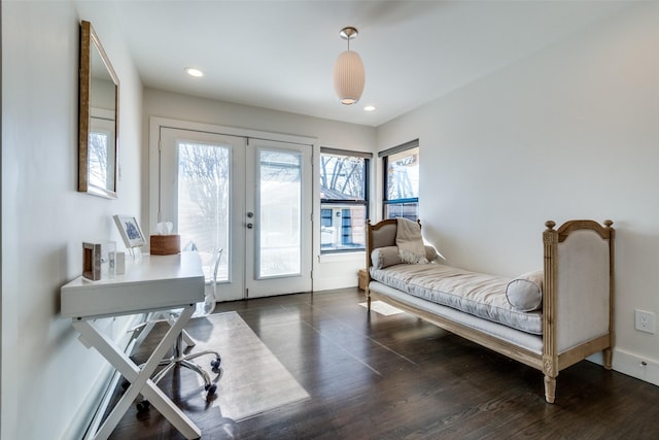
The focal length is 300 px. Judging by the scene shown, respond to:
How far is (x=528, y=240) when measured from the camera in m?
2.58

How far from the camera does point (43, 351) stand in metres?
1.08

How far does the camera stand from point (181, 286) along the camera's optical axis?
1312mm

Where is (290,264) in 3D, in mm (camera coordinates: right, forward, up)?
(-508, 4000, -583)

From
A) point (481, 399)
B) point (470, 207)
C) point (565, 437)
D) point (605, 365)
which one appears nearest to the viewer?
point (565, 437)

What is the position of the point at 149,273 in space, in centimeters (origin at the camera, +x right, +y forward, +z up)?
(-84, 142, -25)

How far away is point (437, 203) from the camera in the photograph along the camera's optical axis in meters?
3.53

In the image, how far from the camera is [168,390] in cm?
179

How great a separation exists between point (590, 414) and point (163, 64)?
3.94 metres

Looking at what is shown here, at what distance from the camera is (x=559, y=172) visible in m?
2.36

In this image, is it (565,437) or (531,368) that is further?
(531,368)

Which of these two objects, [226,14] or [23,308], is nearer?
[23,308]

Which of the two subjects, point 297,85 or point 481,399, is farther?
point 297,85

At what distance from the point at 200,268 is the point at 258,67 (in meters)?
2.06

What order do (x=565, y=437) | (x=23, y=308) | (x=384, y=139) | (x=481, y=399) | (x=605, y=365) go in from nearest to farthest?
(x=23, y=308), (x=565, y=437), (x=481, y=399), (x=605, y=365), (x=384, y=139)

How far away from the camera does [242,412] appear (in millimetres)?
1588

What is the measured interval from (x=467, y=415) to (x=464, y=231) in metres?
1.98

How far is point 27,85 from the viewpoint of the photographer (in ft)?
3.12

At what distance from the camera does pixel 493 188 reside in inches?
113

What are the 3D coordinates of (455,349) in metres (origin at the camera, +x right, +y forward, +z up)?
(0.98, 2.35, -1.00)

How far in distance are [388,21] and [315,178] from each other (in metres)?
2.25

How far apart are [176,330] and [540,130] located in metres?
2.94

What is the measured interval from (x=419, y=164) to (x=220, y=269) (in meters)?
2.73
